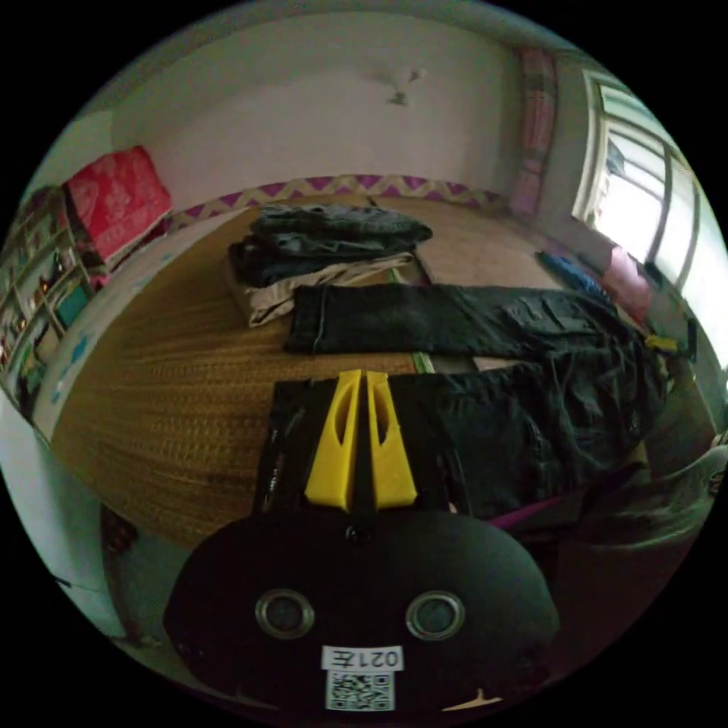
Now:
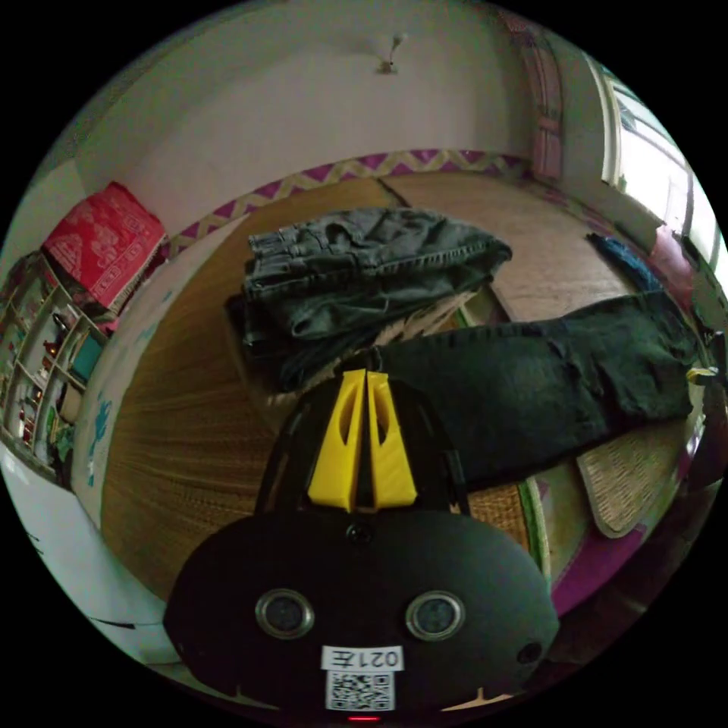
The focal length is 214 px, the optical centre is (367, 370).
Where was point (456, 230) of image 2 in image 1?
[394, 215]
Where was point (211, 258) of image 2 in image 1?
[212, 234]
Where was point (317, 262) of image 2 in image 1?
[300, 212]
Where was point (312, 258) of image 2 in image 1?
[297, 210]
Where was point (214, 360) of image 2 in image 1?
[207, 288]
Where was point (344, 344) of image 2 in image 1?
[305, 265]
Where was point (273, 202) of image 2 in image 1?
[274, 201]
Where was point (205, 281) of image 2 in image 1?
[206, 247]
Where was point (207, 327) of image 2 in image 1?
[204, 271]
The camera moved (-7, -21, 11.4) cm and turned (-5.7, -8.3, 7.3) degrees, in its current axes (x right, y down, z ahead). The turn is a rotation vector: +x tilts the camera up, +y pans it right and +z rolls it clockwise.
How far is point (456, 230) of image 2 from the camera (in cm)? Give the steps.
In image 1: (394, 215)
Lens distortion: too large to triangulate
Estimated depth ≈ 29.0 cm
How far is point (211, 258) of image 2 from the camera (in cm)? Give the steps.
In image 1: (212, 234)
Lens distortion: too large to triangulate
Estimated depth ≈ 89.3 cm
